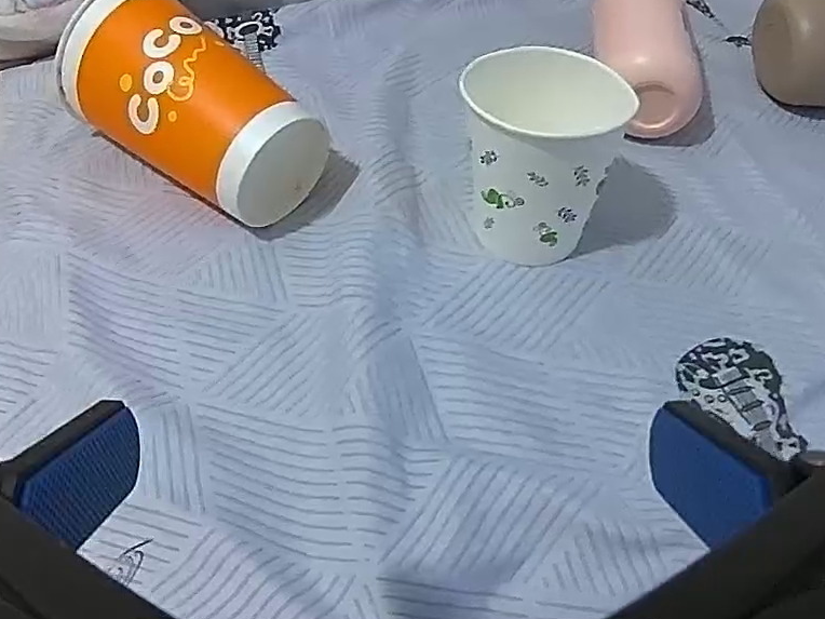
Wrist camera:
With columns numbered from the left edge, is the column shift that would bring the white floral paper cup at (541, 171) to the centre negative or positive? negative
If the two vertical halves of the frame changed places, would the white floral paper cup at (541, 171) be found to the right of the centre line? no
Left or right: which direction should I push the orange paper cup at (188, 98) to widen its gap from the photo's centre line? left
